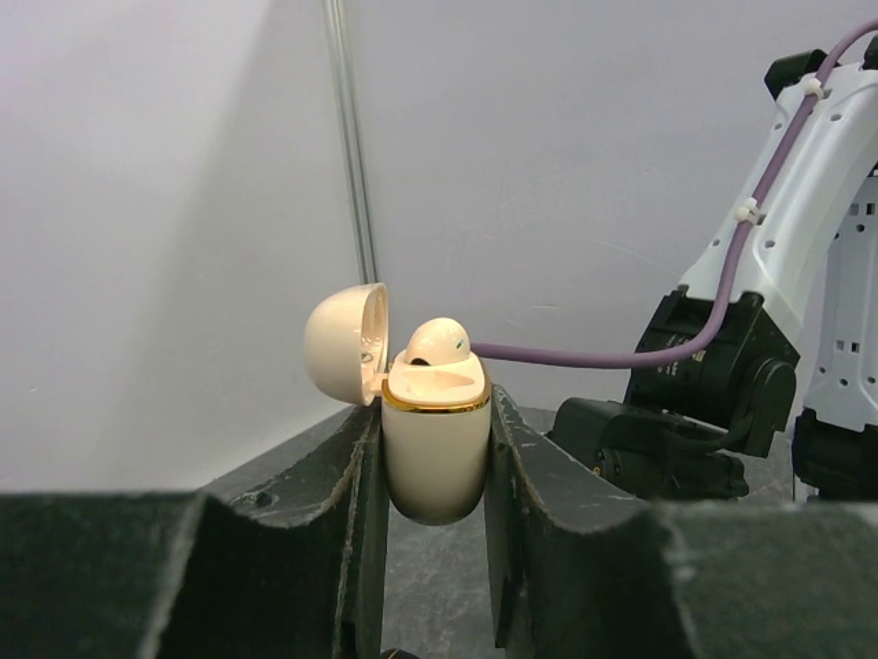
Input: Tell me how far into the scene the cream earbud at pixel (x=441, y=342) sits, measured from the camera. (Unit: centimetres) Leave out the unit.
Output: 12.6
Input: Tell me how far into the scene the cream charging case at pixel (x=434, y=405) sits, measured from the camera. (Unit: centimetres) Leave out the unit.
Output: 10.7
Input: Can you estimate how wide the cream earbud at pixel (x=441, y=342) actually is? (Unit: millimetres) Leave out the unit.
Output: 15
